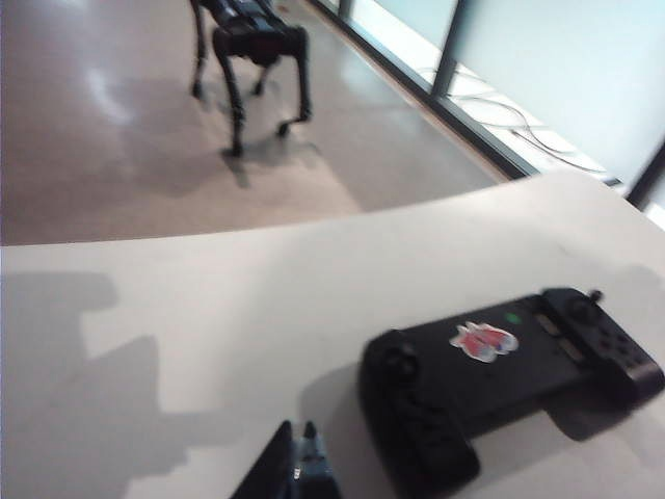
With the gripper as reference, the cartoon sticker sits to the right.
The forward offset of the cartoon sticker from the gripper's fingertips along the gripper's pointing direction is 21.4 centimetres.
